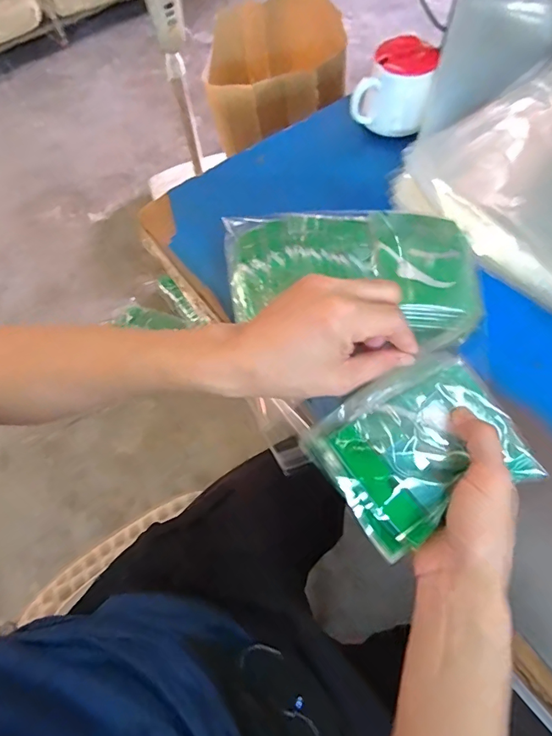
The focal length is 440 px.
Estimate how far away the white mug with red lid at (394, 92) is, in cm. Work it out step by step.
Edges: (408, 34), (378, 135)
Real size ≈ 14.1 cm
Apparent size = √((408 − 378)² + (135 − 34)²) = 105 px
Distance = focal length × real size / apparent size = 440 × 14.1 / 105 = 59.1 cm
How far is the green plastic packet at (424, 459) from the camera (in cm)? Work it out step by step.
Edges: (346, 504), (496, 403)
Real size ≈ 13.5 cm
Apparent size = √((496 − 346)² + (504 − 403)²) = 181 px
Distance = focal length × real size / apparent size = 440 × 13.5 / 181 = 32.8 cm
